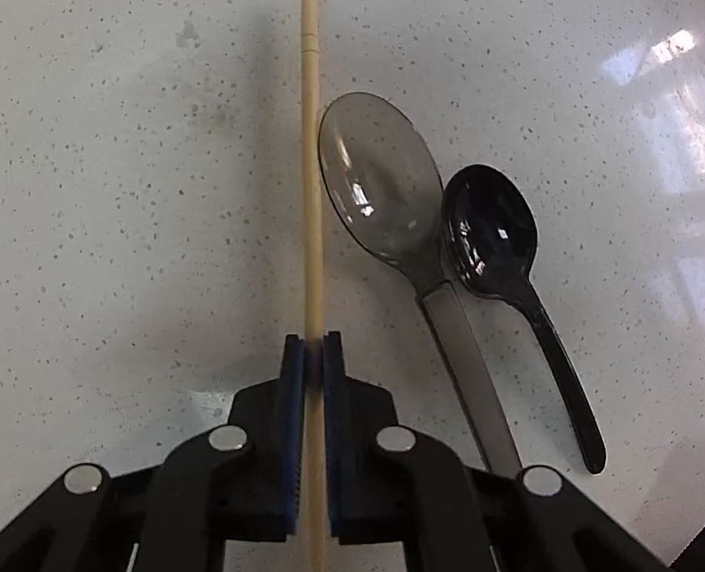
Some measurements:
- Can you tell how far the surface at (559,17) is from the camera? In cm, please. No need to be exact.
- Approximately 14 cm
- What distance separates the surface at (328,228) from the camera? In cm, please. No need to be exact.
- Approximately 13 cm
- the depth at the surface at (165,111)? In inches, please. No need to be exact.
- Approximately 5 in
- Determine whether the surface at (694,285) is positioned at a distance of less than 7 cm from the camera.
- No
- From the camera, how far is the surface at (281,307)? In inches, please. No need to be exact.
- Approximately 5 in
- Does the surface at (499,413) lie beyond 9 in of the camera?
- No
